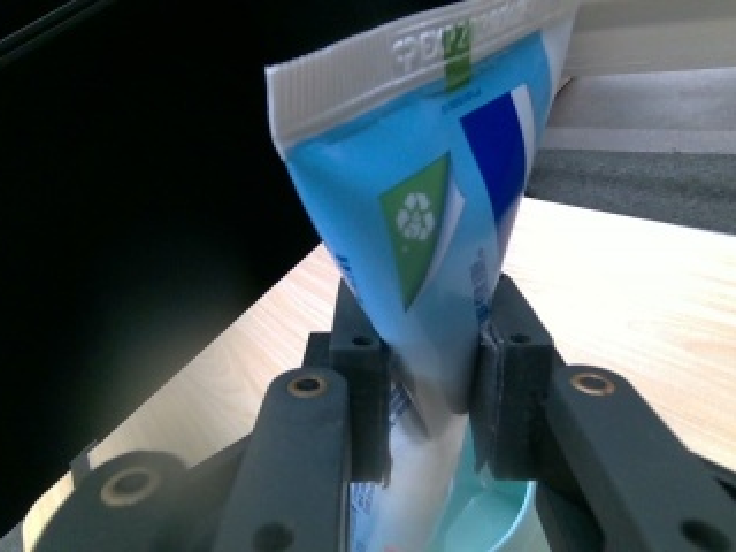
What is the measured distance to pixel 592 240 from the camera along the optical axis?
450 millimetres

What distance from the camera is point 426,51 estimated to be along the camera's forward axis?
0.201 feet

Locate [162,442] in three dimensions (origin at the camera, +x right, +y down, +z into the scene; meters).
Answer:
(-0.210, 0.171, 0.515)

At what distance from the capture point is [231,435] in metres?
0.48

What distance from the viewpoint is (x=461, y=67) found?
6.5 centimetres

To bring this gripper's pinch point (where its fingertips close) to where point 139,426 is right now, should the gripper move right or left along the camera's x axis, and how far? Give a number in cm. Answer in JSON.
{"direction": "left", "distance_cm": 26.2}

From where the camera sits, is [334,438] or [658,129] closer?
[334,438]

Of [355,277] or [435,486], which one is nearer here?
[355,277]

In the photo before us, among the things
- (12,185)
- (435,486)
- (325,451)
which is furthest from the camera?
(12,185)

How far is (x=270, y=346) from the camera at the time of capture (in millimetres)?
551

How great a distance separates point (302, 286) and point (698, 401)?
419 mm

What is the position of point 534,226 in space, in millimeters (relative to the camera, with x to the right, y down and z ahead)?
(167, -50, 497)

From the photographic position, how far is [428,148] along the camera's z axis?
66 millimetres

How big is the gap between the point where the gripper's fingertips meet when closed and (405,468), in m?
0.04

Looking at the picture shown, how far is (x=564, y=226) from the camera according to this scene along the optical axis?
479mm

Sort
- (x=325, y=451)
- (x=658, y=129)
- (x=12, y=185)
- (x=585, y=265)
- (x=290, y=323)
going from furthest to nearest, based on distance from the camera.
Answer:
(x=658, y=129)
(x=12, y=185)
(x=290, y=323)
(x=585, y=265)
(x=325, y=451)

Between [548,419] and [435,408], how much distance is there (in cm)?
2.1

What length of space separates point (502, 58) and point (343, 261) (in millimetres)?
35

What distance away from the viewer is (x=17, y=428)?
112.8 cm

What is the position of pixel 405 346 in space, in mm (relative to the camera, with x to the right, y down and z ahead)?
(6, 11, 81)

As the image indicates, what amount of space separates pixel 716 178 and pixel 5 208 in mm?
1711

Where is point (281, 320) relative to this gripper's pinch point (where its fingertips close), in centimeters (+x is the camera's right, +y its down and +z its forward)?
(-10.9, 4.5, 46.3)

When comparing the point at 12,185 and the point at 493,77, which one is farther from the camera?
the point at 12,185

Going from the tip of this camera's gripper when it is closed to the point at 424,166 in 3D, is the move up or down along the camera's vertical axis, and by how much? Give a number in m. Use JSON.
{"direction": "up", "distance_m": 0.021}

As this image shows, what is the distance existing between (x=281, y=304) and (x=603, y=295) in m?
0.36

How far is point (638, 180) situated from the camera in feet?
4.78

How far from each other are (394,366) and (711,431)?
30.4cm
